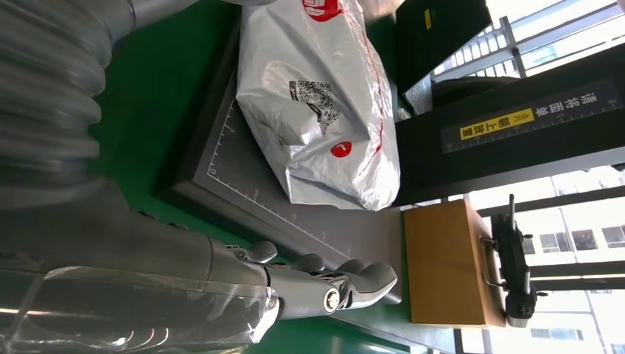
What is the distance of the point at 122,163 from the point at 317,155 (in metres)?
0.153

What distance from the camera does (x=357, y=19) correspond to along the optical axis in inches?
12.80

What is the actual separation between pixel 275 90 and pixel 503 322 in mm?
579

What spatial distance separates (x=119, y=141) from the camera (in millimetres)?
222

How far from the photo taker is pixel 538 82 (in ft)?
1.405

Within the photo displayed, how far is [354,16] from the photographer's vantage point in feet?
1.033

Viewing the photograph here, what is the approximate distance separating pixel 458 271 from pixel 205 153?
45.8cm

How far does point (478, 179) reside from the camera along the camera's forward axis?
43.2 centimetres

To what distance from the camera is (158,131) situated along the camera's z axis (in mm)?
247

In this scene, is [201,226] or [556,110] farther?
[556,110]

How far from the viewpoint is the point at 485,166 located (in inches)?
16.90

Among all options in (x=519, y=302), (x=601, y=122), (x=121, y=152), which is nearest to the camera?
(x=121, y=152)

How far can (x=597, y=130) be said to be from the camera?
1.193 feet

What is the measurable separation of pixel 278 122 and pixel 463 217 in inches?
16.64

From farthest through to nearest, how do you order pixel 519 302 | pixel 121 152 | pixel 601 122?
pixel 519 302, pixel 601 122, pixel 121 152

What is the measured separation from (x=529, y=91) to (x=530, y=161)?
10.6 cm

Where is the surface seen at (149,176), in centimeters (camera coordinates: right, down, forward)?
(-12.0, -0.3, 23.4)

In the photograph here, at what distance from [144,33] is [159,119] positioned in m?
0.073

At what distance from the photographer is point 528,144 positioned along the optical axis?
0.406 meters

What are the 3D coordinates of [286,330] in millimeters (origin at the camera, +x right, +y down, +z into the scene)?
(-28, 162, 344)

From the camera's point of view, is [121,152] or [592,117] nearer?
[121,152]

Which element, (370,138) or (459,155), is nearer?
(370,138)

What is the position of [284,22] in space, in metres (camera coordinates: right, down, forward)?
(-0.024, -0.140, 0.280)
